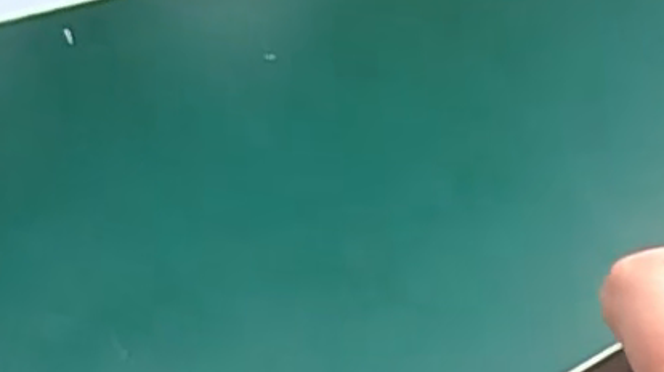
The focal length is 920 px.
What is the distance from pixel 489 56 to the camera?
0.593 m

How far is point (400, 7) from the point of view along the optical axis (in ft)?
1.845

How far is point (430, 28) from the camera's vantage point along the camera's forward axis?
0.579 metres

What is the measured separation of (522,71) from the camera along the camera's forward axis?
597 mm
